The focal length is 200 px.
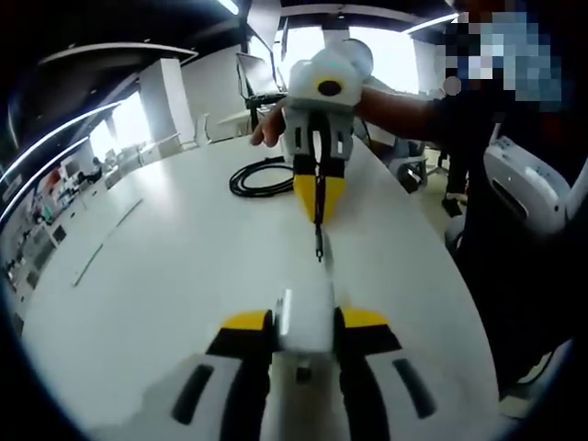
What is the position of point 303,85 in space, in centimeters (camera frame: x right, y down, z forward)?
(0.4, -13.2, 15.6)

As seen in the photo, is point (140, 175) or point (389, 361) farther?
point (140, 175)

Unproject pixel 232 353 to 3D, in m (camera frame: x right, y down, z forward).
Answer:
(-0.028, 0.056, 0.065)

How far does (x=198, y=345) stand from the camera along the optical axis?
4.59 inches

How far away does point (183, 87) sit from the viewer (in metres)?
3.07

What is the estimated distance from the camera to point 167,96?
2695mm

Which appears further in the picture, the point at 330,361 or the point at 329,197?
the point at 329,197

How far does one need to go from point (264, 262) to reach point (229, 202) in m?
0.14

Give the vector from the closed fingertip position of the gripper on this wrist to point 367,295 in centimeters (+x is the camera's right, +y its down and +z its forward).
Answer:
(5.7, 0.9, 1.6)

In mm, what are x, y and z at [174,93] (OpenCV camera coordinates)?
(-2694, -2756, 2837)

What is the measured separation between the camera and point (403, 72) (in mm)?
2843

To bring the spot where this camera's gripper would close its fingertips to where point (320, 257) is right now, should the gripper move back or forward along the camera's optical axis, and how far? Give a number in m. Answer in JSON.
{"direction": "forward", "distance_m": 0.052}

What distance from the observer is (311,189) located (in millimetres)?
207

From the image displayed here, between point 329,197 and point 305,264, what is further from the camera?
point 329,197

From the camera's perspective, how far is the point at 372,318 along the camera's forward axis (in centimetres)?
8.9

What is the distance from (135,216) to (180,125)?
4.18 metres

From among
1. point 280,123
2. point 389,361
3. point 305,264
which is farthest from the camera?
point 280,123

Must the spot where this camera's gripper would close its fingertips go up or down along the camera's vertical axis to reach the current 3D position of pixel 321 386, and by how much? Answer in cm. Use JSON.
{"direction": "down", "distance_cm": 5.2}

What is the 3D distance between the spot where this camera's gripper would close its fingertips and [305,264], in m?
0.05

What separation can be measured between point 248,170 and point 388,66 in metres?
4.50

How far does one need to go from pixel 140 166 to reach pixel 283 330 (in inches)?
113.01

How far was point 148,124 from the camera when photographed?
9.813ft

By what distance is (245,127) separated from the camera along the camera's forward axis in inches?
80.27

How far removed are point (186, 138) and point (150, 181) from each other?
3.96 m

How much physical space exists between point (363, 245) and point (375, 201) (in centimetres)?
8.3

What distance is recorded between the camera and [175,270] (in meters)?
0.19

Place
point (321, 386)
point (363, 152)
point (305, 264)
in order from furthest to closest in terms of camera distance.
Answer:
point (363, 152)
point (305, 264)
point (321, 386)
